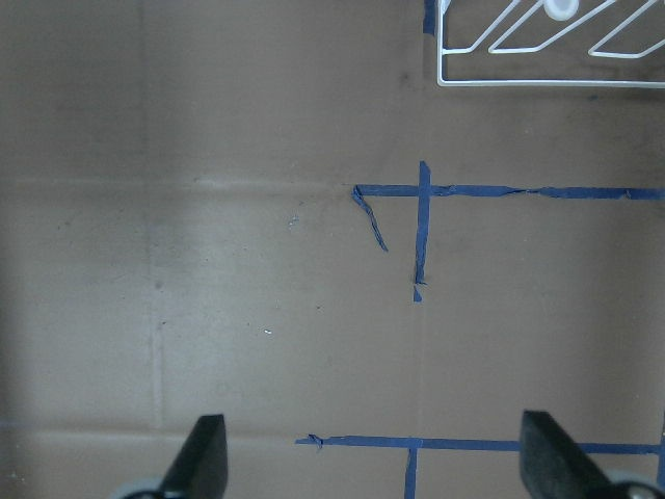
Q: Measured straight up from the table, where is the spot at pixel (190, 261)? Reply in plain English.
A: It's 0.0 centimeters up.
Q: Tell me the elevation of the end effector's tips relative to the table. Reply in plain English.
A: I'd estimate 28.8 centimeters.
